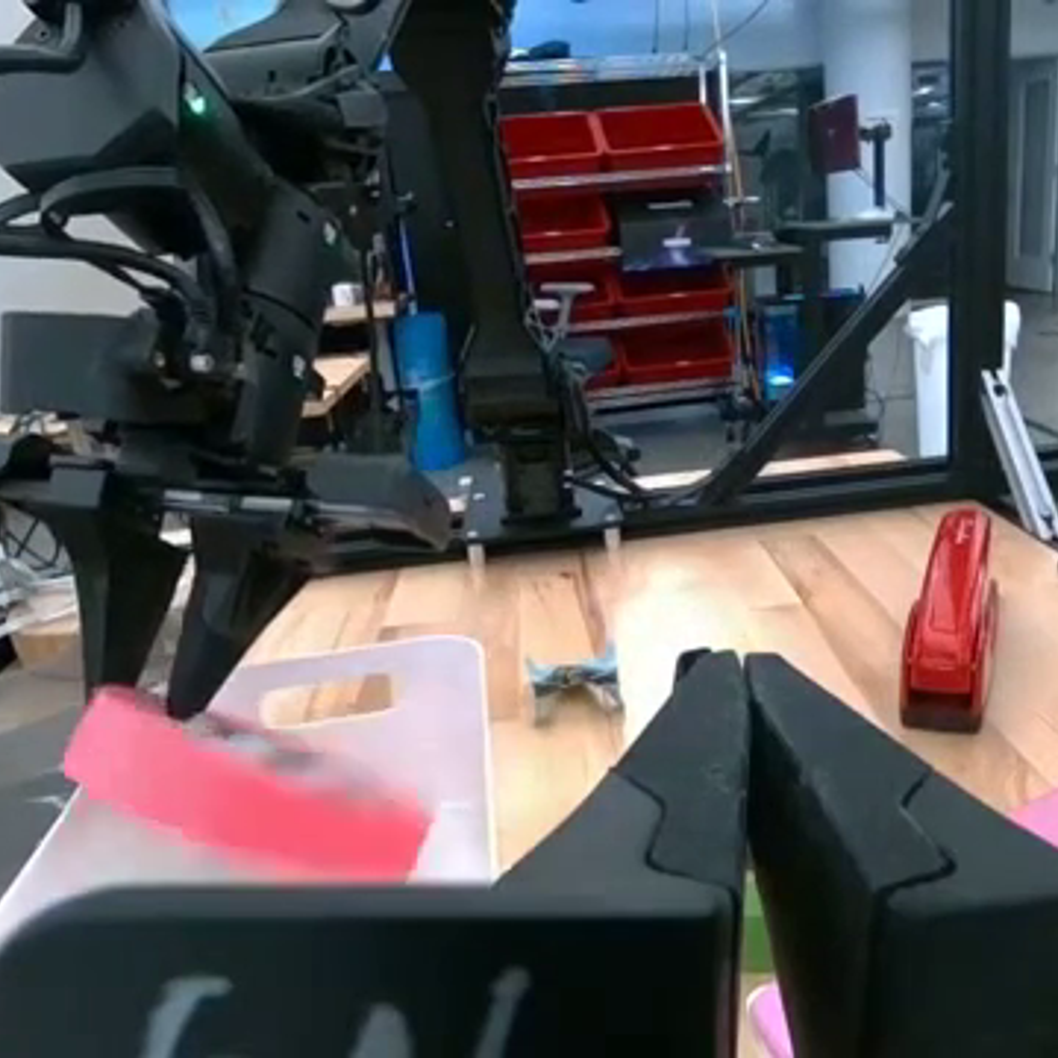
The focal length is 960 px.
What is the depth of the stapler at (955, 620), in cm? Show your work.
Physical size ≈ 4.3 cm
Endpoints: (909, 616), (994, 624)
Size in the image = √((994 − 909)² + (624 − 616)²) = 85 px
Distance from the camera = focal length × physical size ÷ size in the image = 960 × 4.3 ÷ 85 = 48.6 cm
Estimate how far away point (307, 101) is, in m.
0.361
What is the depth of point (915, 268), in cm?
72.9
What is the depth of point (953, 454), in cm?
78.6
